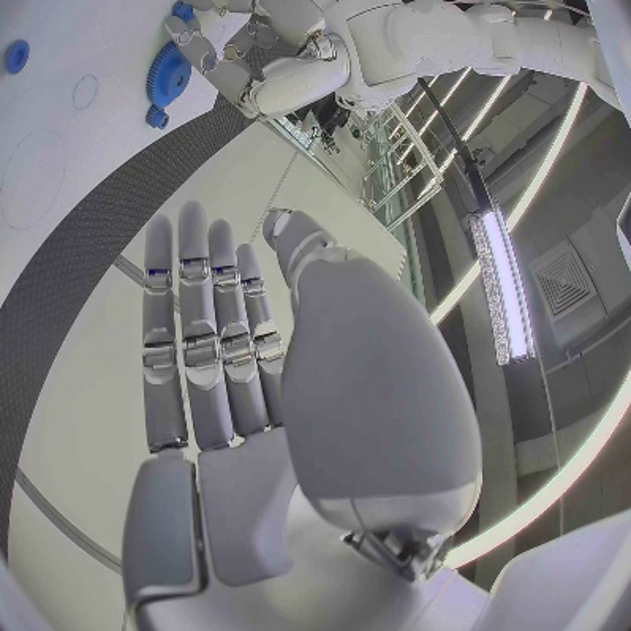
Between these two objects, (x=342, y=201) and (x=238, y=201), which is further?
(x=342, y=201)

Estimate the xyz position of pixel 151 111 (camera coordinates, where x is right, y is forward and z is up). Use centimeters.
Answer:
(-17.6, 14.6, 17.3)

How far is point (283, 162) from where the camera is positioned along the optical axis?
1.234 m

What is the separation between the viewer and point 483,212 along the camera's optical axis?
20.87 inches

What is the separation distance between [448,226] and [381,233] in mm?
1661

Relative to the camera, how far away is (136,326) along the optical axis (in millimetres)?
700

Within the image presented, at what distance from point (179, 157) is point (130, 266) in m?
0.656

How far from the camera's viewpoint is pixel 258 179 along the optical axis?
1.194 m

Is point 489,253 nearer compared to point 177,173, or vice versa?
point 177,173

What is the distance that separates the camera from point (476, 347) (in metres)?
1.977

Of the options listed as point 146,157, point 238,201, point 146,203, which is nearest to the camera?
point 146,157

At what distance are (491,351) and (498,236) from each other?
188.8cm

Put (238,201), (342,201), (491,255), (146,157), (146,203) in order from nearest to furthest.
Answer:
(146,157), (146,203), (491,255), (238,201), (342,201)

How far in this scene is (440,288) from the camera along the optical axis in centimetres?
254.3

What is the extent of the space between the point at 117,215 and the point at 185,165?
0.586ft

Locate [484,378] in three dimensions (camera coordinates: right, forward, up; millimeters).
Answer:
(1753, 1809, -549)

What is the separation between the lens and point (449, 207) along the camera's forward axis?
258.4 centimetres

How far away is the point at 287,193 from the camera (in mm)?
1298

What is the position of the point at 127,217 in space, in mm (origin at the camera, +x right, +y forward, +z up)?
(-276, 228, 111)

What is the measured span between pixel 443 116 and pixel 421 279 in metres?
2.498

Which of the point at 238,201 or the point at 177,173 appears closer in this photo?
the point at 177,173

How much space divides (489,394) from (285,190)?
238.6 centimetres

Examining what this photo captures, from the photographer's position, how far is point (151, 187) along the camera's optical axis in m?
0.253
